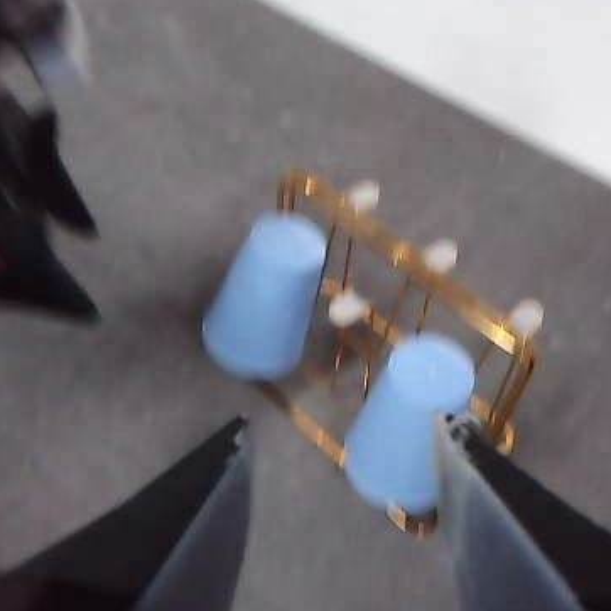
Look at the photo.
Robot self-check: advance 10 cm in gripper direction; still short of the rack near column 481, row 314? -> yep
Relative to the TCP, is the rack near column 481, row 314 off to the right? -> yep
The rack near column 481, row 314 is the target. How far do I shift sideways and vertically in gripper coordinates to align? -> right: 7.9 cm, then down: 12.0 cm
